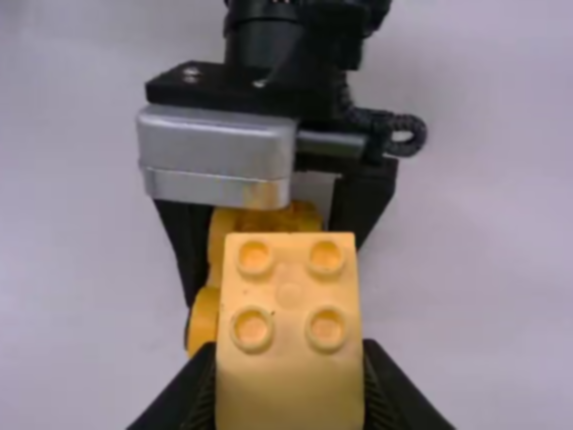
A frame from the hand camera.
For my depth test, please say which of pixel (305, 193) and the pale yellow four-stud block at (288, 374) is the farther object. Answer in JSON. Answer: {"result": "pixel (305, 193)"}
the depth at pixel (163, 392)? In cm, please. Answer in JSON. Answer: {"result_cm": 6.8}
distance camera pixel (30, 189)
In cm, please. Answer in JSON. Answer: {"result_cm": 23.5}
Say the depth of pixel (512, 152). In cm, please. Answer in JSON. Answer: {"result_cm": 26.0}
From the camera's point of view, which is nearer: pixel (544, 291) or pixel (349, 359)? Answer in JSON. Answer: {"result": "pixel (349, 359)"}
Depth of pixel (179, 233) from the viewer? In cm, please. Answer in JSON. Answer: {"result_cm": 17.7}
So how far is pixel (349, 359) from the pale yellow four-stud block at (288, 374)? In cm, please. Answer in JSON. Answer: {"result_cm": 1.4}
